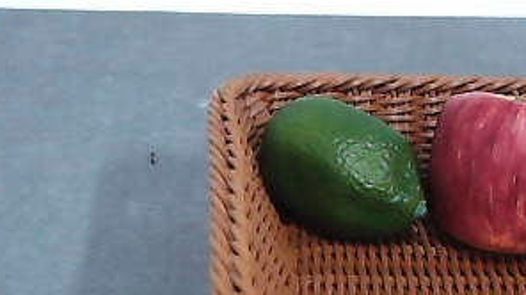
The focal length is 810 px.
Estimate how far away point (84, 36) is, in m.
0.637
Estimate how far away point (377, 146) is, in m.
0.353
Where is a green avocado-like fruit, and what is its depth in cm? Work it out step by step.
Pixel: (338, 167)
Endpoints: (265, 134), (424, 214)
Span in the image = √((424 - 265)² + (214 - 134)²) = 178 px
True span ≈ 8.0 cm
Depth = focal length × true span / span in the image = 810 × 8.0 / 178 = 36.4 cm
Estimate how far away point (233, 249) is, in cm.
26.8
